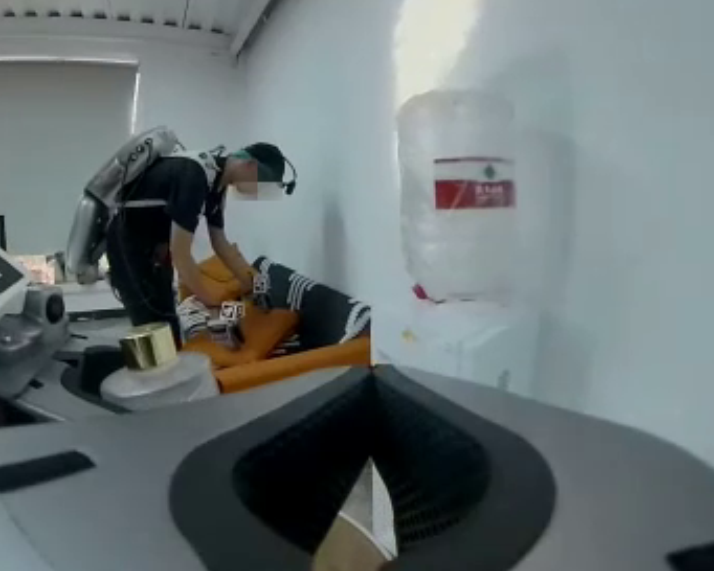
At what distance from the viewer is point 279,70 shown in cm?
187.6

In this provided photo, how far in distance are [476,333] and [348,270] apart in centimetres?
93.5

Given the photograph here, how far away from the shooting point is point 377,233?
1.224 m

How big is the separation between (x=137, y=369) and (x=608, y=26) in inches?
35.68

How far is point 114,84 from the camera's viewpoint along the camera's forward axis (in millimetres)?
2216

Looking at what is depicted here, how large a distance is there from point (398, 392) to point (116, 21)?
146.40 inches

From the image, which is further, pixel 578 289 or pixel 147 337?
pixel 578 289

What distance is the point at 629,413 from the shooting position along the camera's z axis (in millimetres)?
563

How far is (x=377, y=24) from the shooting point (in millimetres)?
996

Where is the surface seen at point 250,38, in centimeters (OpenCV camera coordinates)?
(-109.9, -231.4, 238.2)

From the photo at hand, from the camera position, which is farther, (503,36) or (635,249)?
(503,36)

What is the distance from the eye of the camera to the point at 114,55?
206.5cm

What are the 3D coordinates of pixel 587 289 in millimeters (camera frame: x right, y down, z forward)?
(511, 30, 609)

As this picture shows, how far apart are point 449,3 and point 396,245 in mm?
860

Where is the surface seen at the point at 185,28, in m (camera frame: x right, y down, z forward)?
(-1.765, -2.392, 2.234)

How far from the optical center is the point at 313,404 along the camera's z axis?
91 mm

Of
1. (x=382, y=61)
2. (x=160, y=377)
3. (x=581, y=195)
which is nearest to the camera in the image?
(x=160, y=377)

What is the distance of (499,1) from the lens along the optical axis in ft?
1.899

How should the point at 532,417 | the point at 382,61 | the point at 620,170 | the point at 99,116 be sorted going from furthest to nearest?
the point at 99,116 > the point at 382,61 > the point at 620,170 > the point at 532,417

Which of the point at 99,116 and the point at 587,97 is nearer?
the point at 587,97

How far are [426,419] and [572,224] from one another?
717 millimetres

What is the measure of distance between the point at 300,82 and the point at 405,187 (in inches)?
57.38

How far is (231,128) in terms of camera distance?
2758 mm
